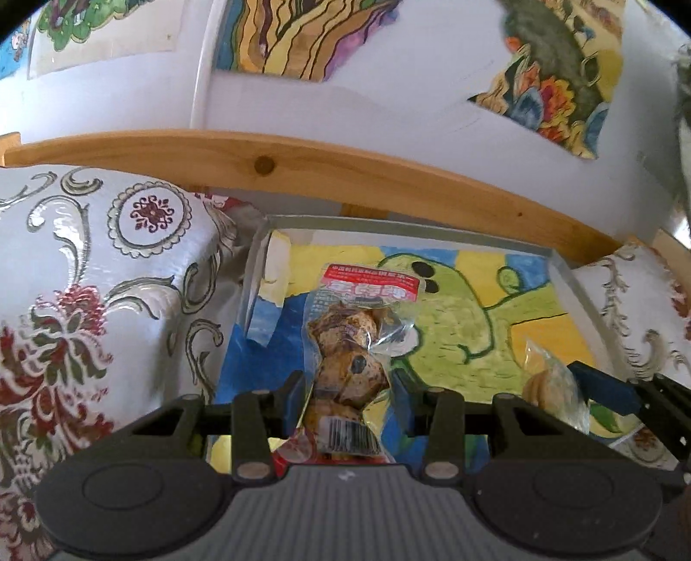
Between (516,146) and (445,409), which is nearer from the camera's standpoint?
(445,409)

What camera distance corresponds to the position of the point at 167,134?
0.242 metres

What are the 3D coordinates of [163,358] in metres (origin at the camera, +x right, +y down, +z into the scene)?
(-0.118, 0.038, 0.178)

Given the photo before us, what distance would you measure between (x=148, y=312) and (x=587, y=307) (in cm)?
41.9

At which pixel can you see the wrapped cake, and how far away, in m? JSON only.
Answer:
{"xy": [551, 389], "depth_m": 0.143}

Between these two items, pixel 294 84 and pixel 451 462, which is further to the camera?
pixel 294 84

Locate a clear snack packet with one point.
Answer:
(352, 345)

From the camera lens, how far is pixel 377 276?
0.192 meters

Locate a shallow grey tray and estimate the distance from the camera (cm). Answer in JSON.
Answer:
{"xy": [575, 285], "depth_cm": 31.4}

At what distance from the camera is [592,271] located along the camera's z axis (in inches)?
12.42

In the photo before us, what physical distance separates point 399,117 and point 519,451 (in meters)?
0.360

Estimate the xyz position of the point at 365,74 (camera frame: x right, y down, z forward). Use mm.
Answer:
(19, -248, 289)

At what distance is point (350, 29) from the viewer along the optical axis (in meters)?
0.254

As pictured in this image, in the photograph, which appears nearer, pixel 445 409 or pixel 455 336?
pixel 445 409

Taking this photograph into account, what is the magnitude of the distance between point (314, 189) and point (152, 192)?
0.153 metres

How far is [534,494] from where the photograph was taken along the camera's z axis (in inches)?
1.78

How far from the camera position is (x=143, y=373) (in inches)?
6.32

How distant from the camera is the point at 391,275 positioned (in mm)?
194

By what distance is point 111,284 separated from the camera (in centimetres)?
16.5

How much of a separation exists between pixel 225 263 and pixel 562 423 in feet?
0.900
